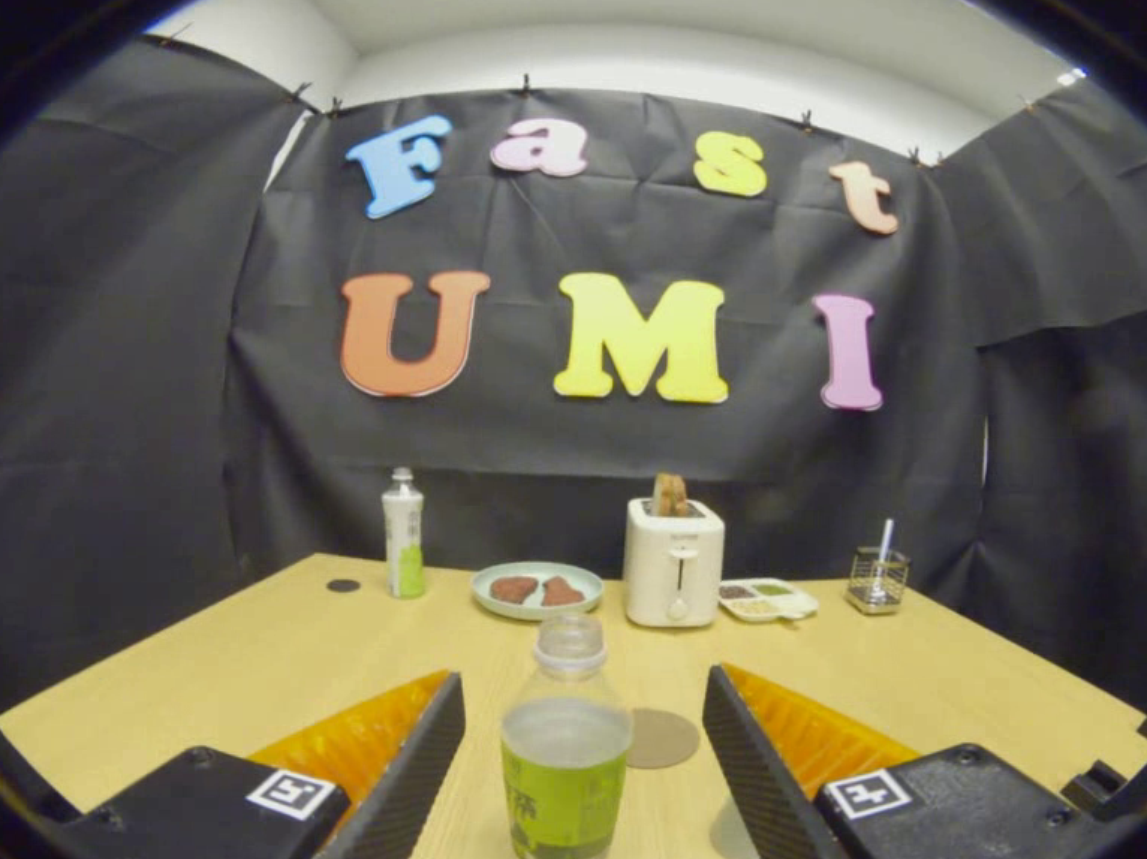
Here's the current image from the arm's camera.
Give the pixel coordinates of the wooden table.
249,669
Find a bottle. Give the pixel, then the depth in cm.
565,749, 16.4 cm
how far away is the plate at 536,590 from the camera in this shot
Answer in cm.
73.6 cm
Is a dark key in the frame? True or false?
false
